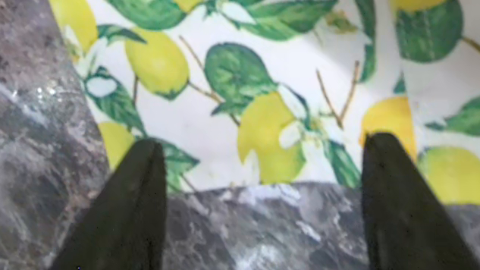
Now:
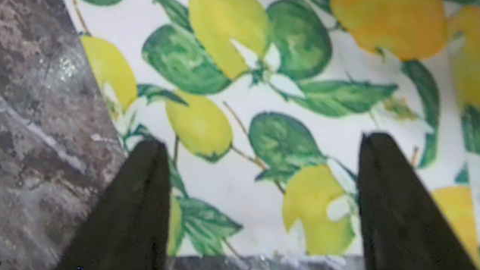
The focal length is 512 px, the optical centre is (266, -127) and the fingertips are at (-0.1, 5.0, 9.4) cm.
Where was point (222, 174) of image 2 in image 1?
[179, 111]
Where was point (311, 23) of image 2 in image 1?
out of view
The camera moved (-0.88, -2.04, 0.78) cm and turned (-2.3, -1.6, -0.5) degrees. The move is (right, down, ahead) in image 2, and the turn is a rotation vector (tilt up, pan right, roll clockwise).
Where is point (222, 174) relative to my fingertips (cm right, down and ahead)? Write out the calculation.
Same point in image 1: (179, 111)
Lens distortion: small
Corrected for the turn = (179, 111) rotated by (2.3, 1.6, 0.5) degrees = (193, 85)
Parallax in y = 85 - 174 = -89 px
Pixels from centre = 85 - (-127) = 212 px
Depth = (focal length · move down - pixels from centre · move ahead) / parallax = (512 · (-2.04) - 212 · 0.78) / (-89) = (-1044.48 - 165.36) / (-89) = -1209.84 / (-89) = 13.6 cm
Right of the camera ≈ -1.2 cm
Down from the camera ≈ 7.6 cm
From the fingertips = (right, down, depth) - fingertips = (-1.2, 7.6, 13.6) - (-0.1, 5.0, 9.4) = (-1.1, 2.6, 4.2) cm
Between the fingers? no
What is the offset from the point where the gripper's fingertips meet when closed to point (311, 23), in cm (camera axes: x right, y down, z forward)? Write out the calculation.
Same point in image 1: out of view, so can't triangulate
Depth ≈ 11.8 cm
Right of the camera ≈ 1.0 cm
Down from the camera ≈ 3.2 cm
From the fingertips = (right, down, depth) - fingertips = (1.0, 3.2, 11.8) - (-0.1, 5.0, 9.4) = (1.1, -1.8, 2.4) cm
Between the fingers? no
